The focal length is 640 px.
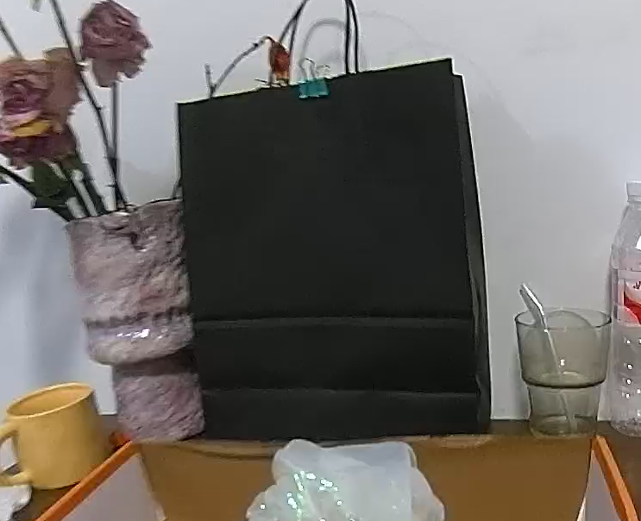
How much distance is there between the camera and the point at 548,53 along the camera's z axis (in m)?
0.539

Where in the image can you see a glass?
(562, 372)

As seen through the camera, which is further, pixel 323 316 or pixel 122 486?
pixel 323 316

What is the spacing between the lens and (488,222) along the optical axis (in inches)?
22.91

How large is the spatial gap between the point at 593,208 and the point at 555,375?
0.159m

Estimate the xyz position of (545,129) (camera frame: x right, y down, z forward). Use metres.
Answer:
(0.198, -0.126, 0.552)

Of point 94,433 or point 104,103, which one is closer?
point 94,433

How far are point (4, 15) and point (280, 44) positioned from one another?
434 millimetres

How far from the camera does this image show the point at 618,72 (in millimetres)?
519

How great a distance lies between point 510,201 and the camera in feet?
1.879

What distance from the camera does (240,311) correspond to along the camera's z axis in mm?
554

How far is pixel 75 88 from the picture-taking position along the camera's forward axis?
0.515 meters

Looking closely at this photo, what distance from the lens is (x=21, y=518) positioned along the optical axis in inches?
19.13

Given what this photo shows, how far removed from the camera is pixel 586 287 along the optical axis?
0.559 m

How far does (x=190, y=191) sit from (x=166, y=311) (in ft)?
0.395

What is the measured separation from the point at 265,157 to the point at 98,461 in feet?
1.057

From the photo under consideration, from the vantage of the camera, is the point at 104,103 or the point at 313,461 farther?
the point at 104,103

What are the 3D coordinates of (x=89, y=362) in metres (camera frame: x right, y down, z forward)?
(-0.294, 0.119, 0.773)
